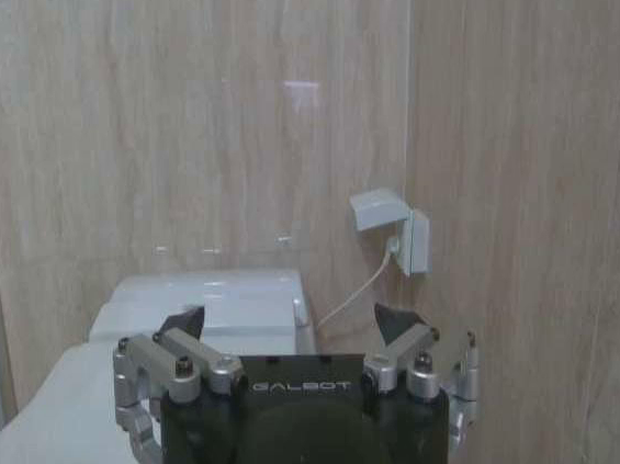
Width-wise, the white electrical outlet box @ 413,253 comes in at 0.058 meters.
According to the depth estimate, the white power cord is 0.799 meters from the camera.
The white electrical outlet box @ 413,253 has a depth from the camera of 0.761 meters.
